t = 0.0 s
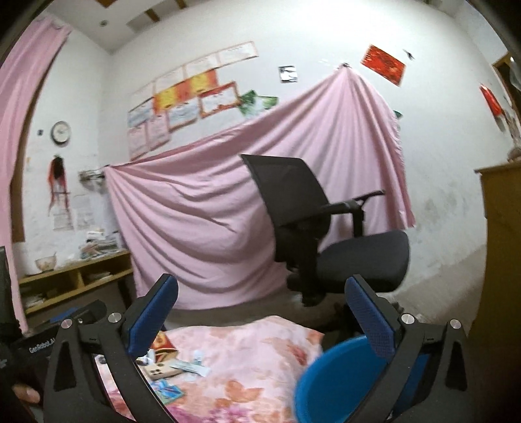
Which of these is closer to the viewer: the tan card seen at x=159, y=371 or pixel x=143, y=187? The tan card seen at x=159, y=371
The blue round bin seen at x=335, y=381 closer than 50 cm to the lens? Yes
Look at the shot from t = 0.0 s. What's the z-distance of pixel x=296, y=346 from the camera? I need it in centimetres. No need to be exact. 32 cm
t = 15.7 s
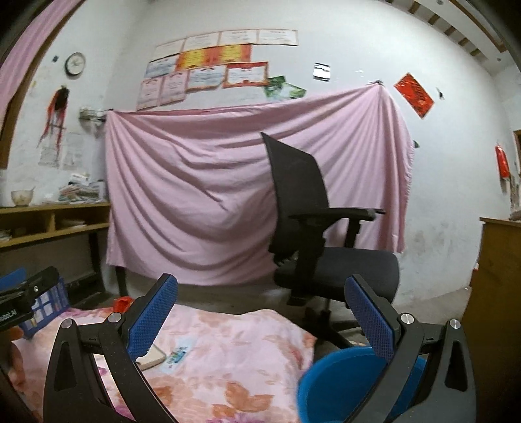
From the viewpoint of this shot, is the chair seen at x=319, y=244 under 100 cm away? Yes
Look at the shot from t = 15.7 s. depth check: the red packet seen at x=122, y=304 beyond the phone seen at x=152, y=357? Yes
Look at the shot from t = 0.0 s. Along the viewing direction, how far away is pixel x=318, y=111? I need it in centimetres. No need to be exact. 102 cm
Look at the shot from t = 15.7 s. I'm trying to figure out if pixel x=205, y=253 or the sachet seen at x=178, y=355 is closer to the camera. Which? The sachet seen at x=178, y=355
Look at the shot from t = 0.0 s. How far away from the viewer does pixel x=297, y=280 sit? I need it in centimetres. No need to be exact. 63 cm
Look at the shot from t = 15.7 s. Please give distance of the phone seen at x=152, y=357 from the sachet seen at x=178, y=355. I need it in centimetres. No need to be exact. 4 cm
